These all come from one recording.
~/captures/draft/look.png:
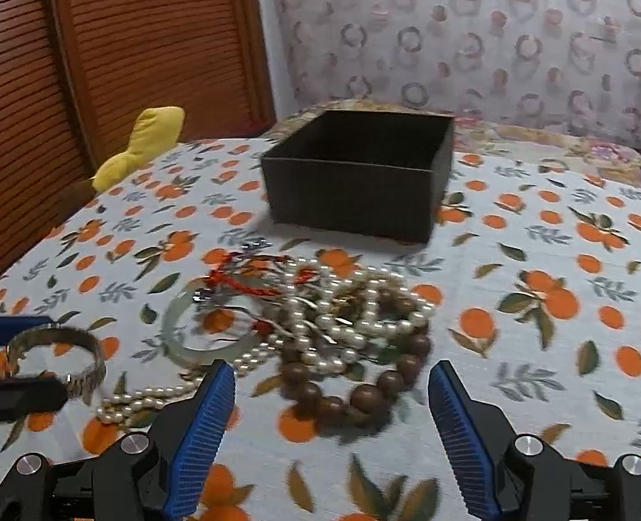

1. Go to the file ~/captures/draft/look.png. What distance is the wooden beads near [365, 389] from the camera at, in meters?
Roughly 0.163 m.
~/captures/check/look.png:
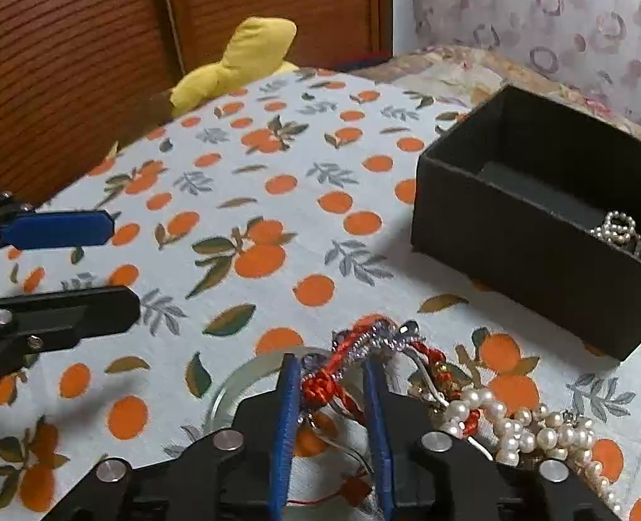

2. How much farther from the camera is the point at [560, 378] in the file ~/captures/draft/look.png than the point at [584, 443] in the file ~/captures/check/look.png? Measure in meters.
0.057 m.
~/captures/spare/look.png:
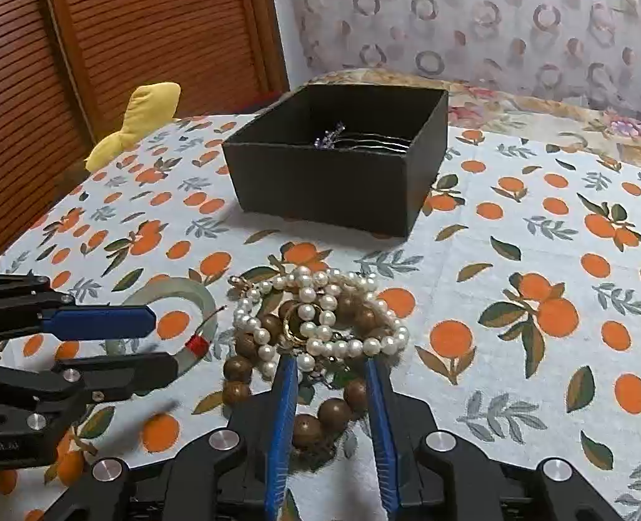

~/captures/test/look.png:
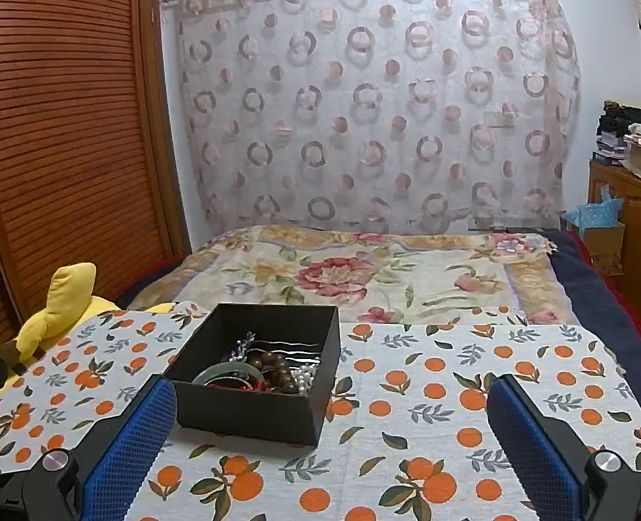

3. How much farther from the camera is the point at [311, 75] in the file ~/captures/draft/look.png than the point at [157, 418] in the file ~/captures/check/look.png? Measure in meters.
2.046 m.
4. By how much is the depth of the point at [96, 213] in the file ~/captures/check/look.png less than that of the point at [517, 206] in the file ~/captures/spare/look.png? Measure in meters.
0.078 m.
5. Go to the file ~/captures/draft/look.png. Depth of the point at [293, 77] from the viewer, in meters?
Roughly 2.253 m.
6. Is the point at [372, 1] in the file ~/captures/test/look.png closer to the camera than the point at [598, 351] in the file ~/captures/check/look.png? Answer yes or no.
No.
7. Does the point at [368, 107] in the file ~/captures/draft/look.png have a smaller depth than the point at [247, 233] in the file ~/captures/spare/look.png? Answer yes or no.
No.
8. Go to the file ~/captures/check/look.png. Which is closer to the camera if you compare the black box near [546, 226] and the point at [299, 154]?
The black box near [546, 226].
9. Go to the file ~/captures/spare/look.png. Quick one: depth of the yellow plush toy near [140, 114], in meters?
Roughly 0.601 m.
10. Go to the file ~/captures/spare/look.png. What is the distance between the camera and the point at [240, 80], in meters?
Roughly 1.219 m.
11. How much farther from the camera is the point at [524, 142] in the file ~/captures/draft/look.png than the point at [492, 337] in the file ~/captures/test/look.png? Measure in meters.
0.749 m.
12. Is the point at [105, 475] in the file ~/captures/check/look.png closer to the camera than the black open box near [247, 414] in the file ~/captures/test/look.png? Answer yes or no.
Yes.
